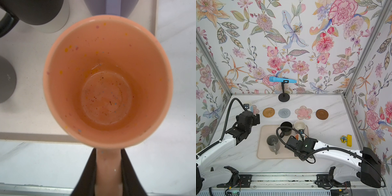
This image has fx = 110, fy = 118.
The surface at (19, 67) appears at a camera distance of 19cm.
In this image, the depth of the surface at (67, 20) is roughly 18cm.
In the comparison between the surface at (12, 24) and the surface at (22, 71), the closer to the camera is the surface at (12, 24).
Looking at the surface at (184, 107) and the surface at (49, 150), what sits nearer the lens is the surface at (184, 107).
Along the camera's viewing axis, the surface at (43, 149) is 20cm out.
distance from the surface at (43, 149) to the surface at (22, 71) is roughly 13cm
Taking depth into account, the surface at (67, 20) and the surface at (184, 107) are 23cm apart.
